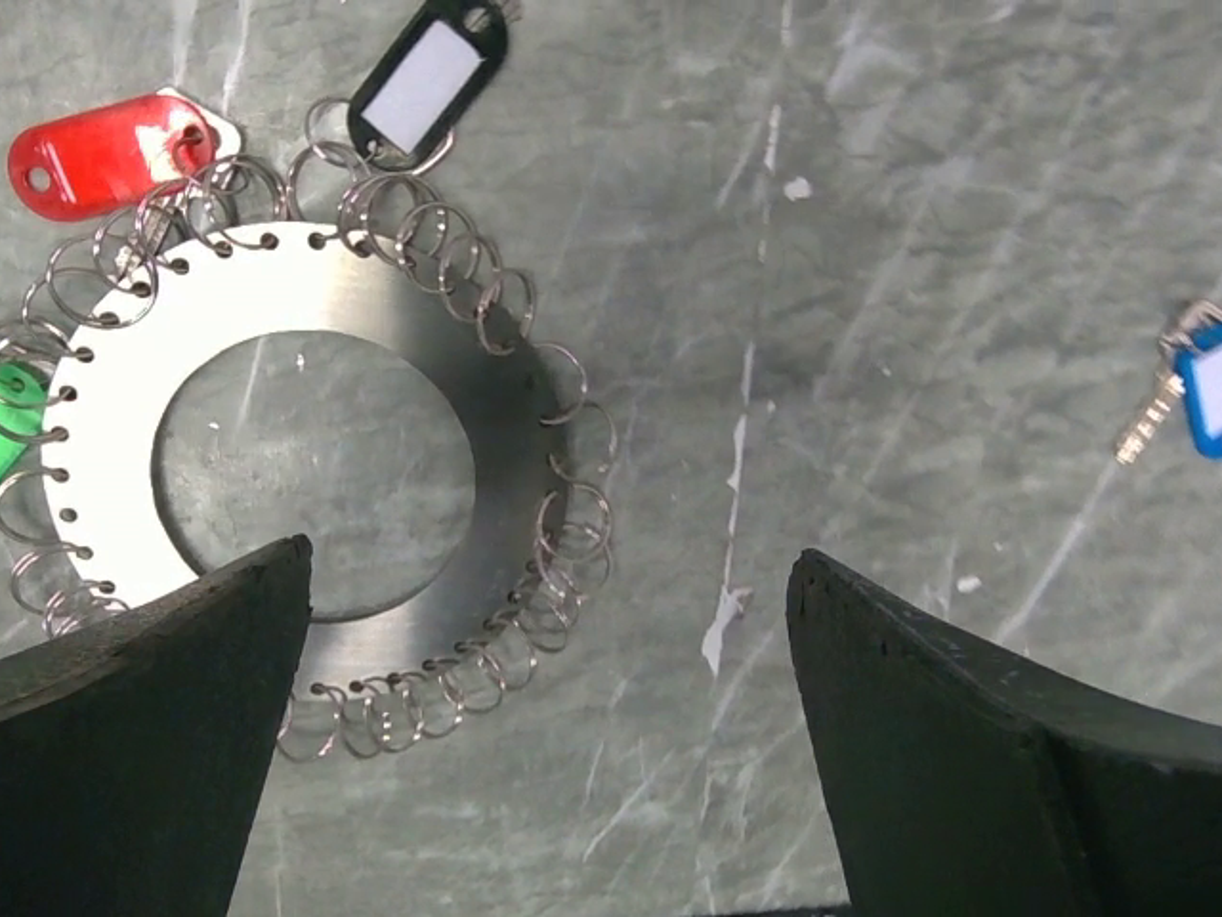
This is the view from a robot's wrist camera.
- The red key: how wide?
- 0.02 m.
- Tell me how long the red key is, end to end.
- 0.05 m.
